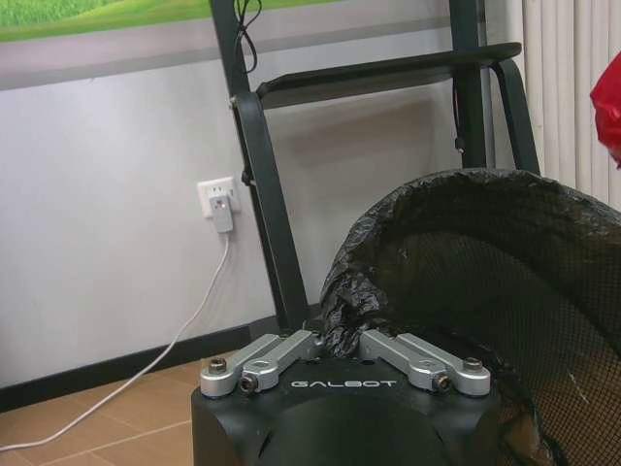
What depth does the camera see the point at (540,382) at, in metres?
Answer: 0.245 metres
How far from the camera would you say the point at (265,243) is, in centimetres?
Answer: 80.2 centimetres
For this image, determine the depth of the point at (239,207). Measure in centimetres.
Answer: 90.4 centimetres
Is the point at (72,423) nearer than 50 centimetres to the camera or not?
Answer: no
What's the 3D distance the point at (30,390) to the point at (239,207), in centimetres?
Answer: 65.0 centimetres
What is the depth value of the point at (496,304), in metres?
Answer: 0.259 metres
